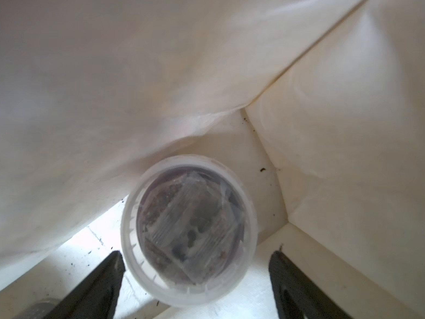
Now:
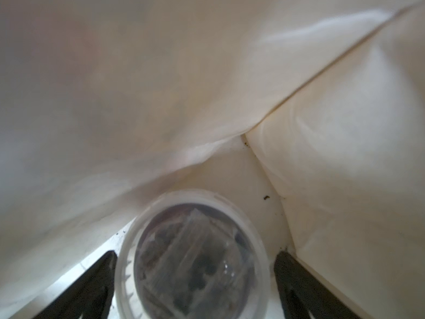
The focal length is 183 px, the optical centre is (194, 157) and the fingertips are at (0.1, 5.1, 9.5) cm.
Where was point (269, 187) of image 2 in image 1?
[266, 160]
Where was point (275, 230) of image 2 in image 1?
[269, 199]
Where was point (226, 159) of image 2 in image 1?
[227, 133]
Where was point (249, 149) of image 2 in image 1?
[248, 124]
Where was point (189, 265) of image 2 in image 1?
[187, 220]
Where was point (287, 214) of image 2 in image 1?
[281, 184]
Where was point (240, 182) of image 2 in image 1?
[238, 156]
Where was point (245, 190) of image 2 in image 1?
[244, 163]
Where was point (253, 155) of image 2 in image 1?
[252, 130]
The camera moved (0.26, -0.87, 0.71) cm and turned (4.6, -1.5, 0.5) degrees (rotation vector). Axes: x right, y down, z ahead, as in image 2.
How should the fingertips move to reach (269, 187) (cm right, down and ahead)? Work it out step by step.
Same point in image 1: (266, 160)
Lens distortion: small, but non-square pixels can throw off triangulation
Depth by eye ~ 14.8 cm
Right of the camera ~ 6.1 cm
Down from the camera ~ 2.2 cm
From the fingertips = (right, down, depth) - fingertips = (6.1, 2.2, 14.8) - (0.1, 5.1, 9.5) = (6.0, -2.9, 5.3) cm
Would the fingertips close on that exact spot? no
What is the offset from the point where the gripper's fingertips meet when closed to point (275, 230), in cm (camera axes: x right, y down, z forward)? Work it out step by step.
Same point in image 1: (269, 199)
Lens distortion: small, but non-square pixels can throw off triangulation
Depth by eye ~ 13.8 cm
Right of the camera ~ 6.1 cm
Down from the camera ~ 5.1 cm
From the fingertips = (right, down, depth) - fingertips = (6.1, 5.1, 13.8) - (0.1, 5.1, 9.5) = (6.0, 0.0, 4.3) cm
Would the fingertips close on that exact spot? no
